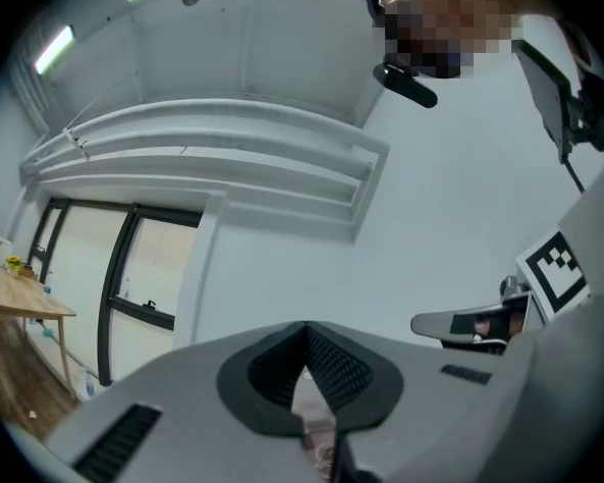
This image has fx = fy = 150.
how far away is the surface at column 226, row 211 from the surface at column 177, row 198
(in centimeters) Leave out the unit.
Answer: 44.6
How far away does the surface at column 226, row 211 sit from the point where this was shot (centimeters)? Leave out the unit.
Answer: 94.8
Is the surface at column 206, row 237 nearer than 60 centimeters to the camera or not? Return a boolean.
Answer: false
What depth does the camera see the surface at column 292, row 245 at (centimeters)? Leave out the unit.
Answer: 97.1
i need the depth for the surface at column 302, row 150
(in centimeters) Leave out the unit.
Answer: 87.4
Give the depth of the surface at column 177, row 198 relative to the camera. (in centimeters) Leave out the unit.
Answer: 94.4
